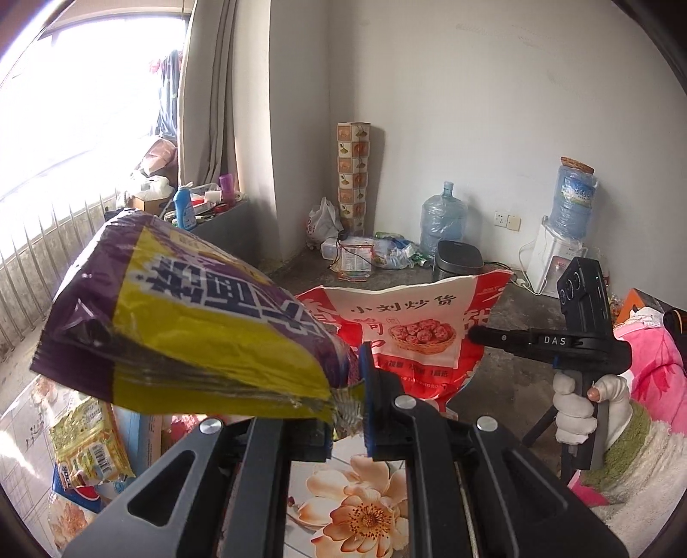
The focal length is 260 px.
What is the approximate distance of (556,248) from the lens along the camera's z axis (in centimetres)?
105.0

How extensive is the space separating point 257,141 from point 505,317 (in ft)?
4.929

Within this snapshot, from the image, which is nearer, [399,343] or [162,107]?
[399,343]

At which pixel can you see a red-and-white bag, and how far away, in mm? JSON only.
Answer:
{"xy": [412, 335], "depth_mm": 249}

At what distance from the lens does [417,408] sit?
7.2cm

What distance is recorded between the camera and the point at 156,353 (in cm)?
3.7

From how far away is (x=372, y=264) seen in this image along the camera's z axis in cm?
142.4

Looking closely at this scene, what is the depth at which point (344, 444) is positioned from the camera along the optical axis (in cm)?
21.2

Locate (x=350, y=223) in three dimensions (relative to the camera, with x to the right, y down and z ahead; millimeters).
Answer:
(35, -417, 1629)

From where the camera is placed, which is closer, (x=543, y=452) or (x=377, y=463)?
(x=377, y=463)

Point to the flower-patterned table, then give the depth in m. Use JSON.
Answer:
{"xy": [344, 511], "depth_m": 0.156}

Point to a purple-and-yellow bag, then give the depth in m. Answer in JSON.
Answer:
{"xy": [180, 318], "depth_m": 0.044}

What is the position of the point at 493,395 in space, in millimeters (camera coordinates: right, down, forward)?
(497, 353, 733)

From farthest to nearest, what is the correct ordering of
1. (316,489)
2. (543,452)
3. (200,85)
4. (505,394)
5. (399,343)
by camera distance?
(200,85), (505,394), (543,452), (399,343), (316,489)

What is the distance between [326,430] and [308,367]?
0.89 inches

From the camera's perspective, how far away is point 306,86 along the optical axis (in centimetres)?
117.5

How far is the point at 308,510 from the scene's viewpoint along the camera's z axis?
156 mm

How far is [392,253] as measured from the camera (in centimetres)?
142.1

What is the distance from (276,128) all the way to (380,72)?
76.7cm

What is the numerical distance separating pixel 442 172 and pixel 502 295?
79.7 cm
